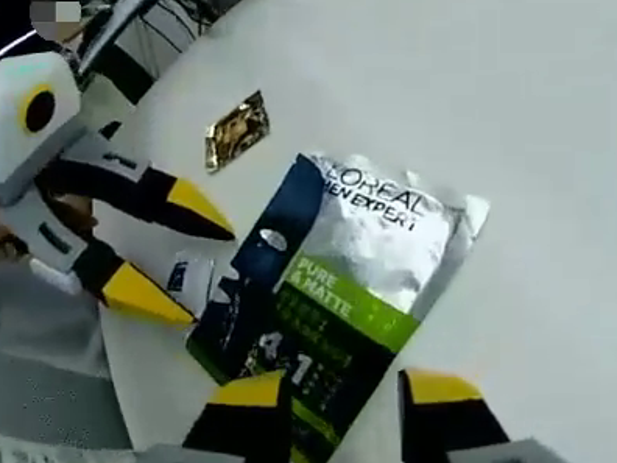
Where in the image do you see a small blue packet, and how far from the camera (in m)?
(184,276), 0.220 m

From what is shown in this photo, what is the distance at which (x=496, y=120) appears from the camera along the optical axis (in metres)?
0.14

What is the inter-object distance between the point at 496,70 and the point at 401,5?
0.403ft

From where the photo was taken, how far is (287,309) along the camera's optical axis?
6.48 inches

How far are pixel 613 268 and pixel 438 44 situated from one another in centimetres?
17.7

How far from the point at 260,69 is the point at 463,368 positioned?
28.9 cm

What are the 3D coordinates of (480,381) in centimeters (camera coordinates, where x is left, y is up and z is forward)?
(-6.7, -6.1, 10.9)

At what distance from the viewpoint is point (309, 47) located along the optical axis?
25.6 cm

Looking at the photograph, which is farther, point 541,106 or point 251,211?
point 251,211

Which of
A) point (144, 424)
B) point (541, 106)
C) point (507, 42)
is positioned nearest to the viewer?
point (541, 106)

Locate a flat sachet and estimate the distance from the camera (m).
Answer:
(348, 298), 0.150 m

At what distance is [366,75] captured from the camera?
20.5cm

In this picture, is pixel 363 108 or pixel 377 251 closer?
pixel 377 251

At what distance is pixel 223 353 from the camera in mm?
177

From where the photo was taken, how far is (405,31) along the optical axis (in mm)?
205

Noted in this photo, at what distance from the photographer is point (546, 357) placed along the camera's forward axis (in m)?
0.10

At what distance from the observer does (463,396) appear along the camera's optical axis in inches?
3.01

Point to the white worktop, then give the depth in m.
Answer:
[602, 119], 0.111 m

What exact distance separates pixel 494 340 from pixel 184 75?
1.465 ft

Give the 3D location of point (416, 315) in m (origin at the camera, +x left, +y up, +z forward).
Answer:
(-0.045, -0.036, 0.131)
